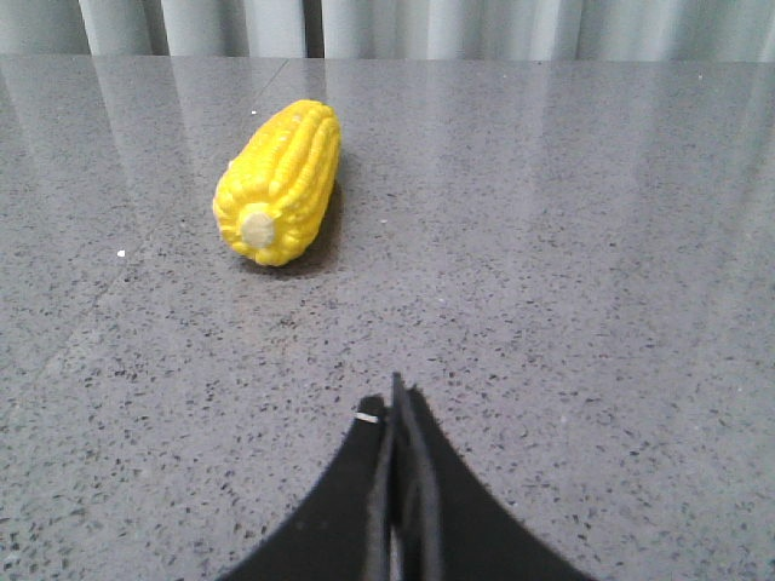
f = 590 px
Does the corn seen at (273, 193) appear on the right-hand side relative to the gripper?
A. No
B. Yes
A
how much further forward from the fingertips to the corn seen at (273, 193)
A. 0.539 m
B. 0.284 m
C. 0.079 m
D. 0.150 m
D
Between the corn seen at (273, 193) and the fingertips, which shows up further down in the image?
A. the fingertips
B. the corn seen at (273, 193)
A
